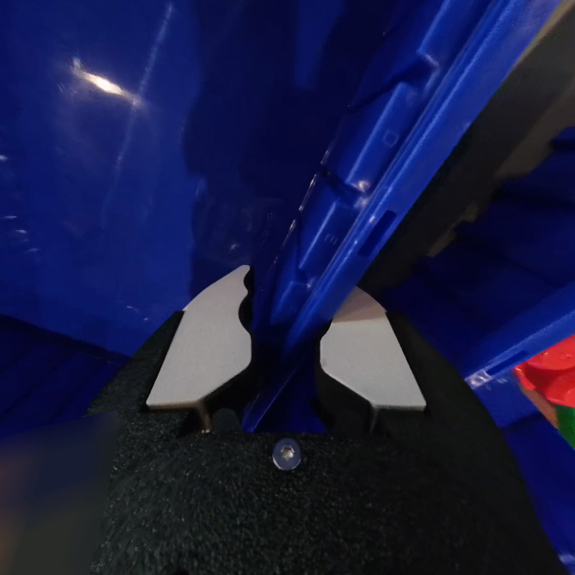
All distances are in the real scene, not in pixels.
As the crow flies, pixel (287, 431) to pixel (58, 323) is 23.9 centimeters.
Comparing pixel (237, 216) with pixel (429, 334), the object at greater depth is pixel (237, 216).
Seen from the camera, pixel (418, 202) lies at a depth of 16.1 centimeters.
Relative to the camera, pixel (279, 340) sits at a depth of 10.2 centimeters.
